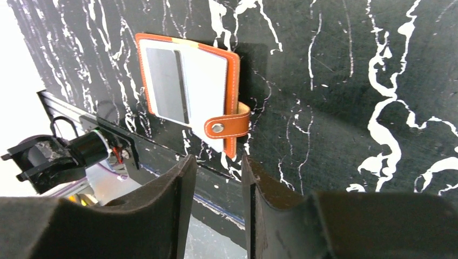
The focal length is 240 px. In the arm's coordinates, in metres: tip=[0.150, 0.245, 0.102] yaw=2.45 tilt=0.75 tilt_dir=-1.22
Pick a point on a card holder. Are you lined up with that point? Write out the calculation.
Card holder: at (189, 70)
Spot straight below the gripper: (280, 112)
Error right in the image ≈ -0.095 m
Error up in the image ≈ 0.025 m
Image right, in the arm's axes = (cos(yaw), sin(yaw)) = (cos(2.45), sin(2.45)) = (-0.770, 0.638)
Image up, in the arm's axes = (-sin(yaw), cos(yaw)) = (-0.638, -0.770)
Move = error right × image right + error up × image up = -0.095 × (-0.770, 0.638) + 0.025 × (-0.638, -0.770) = (0.057, -0.080) m
Goal = tip + move = (0.150, 0.245) + (0.057, -0.080) = (0.207, 0.165) m
Distance to move = √(0.057² + (-0.080)²) = 0.098 m
Lined up (within 0.02 m)? 0.098 ≥ 0.02, so no
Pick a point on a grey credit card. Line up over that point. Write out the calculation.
Grey credit card: at (164, 59)
Spot straight below the gripper: (280, 112)
Error right in the image ≈ -0.133 m
Error up in the image ≈ 0.032 m
Image right, in the arm's axes = (cos(yaw), sin(yaw)) = (cos(2.45), sin(2.45)) = (-0.770, 0.638)
Image up, in the arm's axes = (-sin(yaw), cos(yaw)) = (-0.638, -0.770)
Move = error right × image right + error up × image up = -0.133 × (-0.770, 0.638) + 0.032 × (-0.638, -0.770) = (0.082, -0.109) m
Goal = tip + move = (0.150, 0.245) + (0.082, -0.109) = (0.232, 0.136) m
Distance to move = √(0.082² + (-0.109)²) = 0.136 m
Lined up to begin with (within 0.02 m)? 0.136 ≥ 0.02, so no
